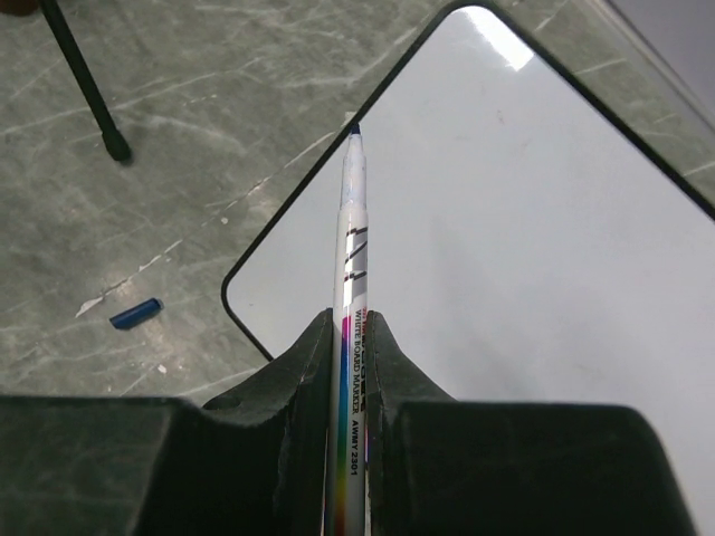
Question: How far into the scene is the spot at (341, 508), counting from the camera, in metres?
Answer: The depth is 0.10 m.

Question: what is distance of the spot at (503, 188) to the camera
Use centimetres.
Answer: That's 27 cm.

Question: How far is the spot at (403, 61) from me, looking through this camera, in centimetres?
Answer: The spot at (403, 61) sits about 28 cm away.

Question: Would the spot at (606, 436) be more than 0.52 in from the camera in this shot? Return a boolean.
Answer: True

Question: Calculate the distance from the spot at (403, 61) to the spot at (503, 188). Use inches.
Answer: Approximately 4 in.

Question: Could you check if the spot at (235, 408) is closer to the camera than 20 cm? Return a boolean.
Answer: True

